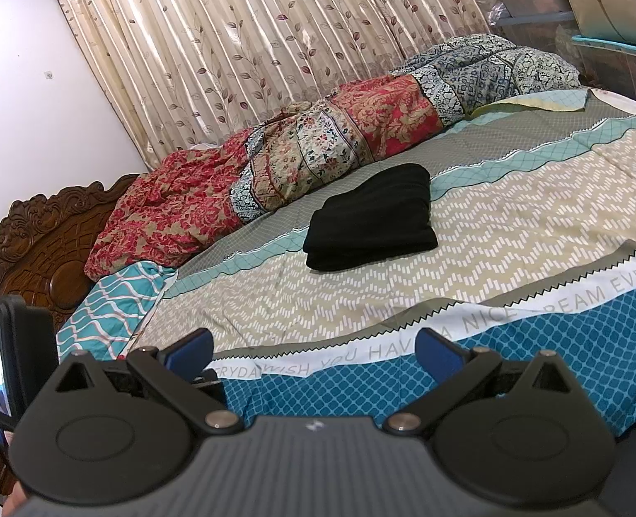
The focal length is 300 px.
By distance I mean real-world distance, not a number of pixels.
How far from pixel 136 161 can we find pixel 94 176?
32.7 cm

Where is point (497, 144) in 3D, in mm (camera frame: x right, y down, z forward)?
(386, -242, 552)

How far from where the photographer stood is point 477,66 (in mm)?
680

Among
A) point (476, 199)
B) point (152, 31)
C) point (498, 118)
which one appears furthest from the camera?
point (152, 31)

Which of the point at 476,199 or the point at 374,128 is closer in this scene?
the point at 476,199

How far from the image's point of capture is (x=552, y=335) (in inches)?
8.62

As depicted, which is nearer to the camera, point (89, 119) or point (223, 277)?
point (223, 277)

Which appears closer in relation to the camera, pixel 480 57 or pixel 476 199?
pixel 476 199

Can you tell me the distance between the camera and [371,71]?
1.24 m

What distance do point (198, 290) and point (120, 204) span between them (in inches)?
29.75

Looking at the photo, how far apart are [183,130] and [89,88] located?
680 millimetres

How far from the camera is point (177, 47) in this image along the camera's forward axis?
1185 mm

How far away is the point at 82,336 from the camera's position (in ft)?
2.12

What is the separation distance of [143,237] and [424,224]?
941 millimetres

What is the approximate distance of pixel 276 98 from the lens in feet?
4.30

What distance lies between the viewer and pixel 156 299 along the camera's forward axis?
0.86 meters

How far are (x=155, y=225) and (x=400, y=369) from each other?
3.260 feet

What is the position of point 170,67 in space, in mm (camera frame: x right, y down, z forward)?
(-757, -986, 1248)

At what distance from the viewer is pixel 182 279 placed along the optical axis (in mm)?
853

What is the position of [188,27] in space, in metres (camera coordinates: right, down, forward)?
(-0.637, -1.147, 1.125)

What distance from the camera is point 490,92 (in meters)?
0.67

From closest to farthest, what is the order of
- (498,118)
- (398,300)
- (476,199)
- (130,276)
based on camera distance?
(398,300) → (476,199) → (498,118) → (130,276)

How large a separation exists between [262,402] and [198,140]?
1.47 metres
